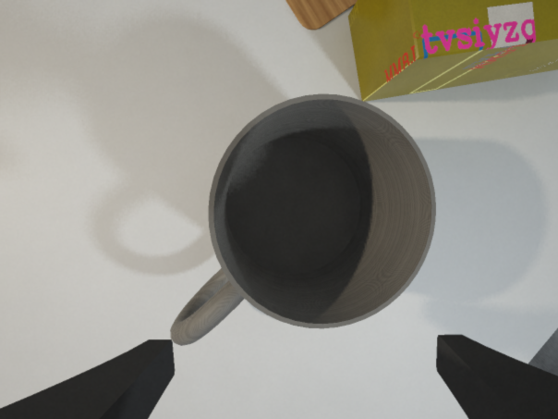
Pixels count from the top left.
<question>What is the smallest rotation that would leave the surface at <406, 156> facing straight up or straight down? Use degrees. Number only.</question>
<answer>90</answer>
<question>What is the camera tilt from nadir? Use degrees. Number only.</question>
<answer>7</answer>
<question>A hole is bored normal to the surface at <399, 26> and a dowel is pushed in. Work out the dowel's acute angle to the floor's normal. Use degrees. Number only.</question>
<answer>90</answer>
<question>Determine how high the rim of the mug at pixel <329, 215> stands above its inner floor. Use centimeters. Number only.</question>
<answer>7.5</answer>
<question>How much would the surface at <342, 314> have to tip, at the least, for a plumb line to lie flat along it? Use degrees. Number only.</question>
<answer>0</answer>
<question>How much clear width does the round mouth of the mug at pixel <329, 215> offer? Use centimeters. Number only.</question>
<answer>8.2</answer>
